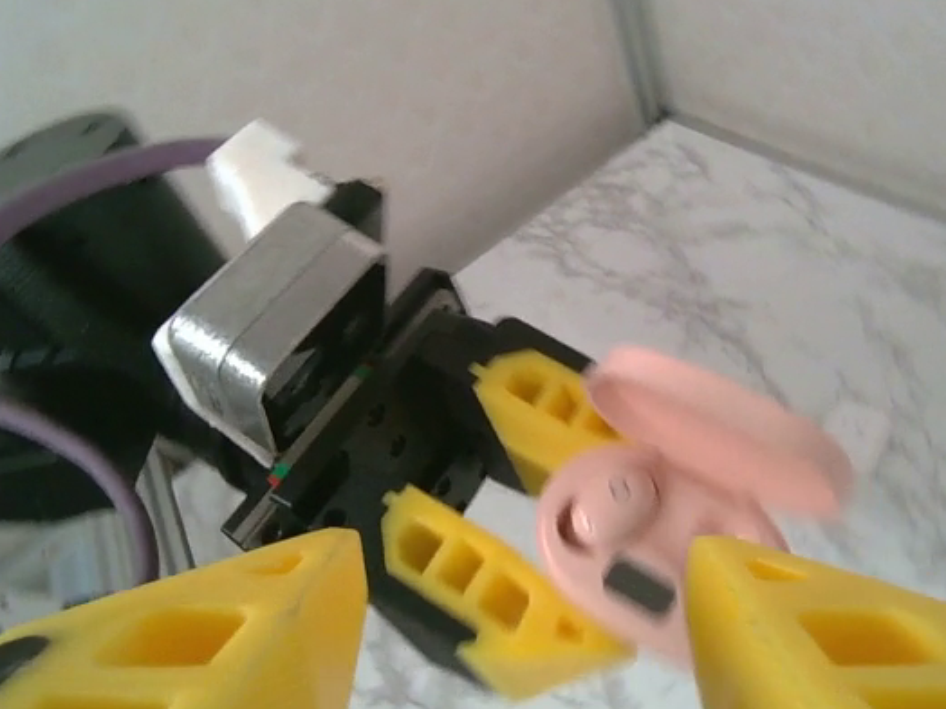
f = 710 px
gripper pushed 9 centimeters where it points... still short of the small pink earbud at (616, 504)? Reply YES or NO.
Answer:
NO
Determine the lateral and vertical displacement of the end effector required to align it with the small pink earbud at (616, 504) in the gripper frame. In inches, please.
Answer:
right: 0.8 inches, down: 1.7 inches
